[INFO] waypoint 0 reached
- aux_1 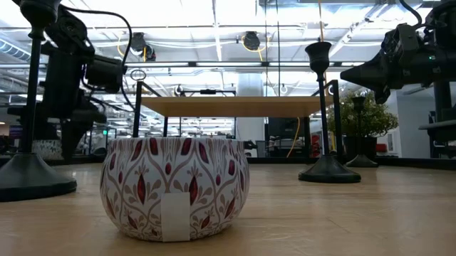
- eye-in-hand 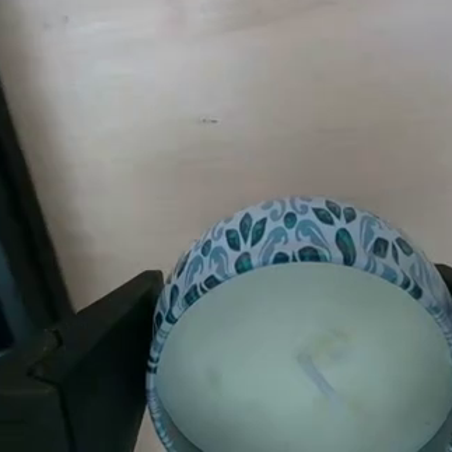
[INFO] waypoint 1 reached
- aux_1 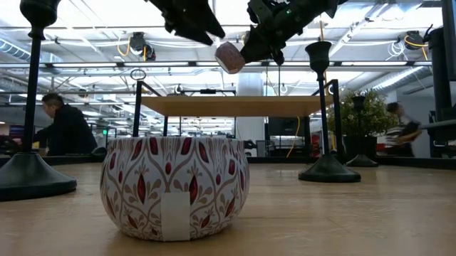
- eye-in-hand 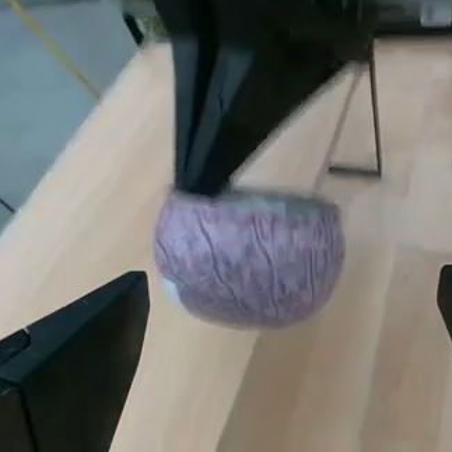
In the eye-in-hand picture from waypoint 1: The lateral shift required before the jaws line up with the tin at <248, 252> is 10 mm to the left.
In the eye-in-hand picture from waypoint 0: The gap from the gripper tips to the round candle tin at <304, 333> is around 30 mm.
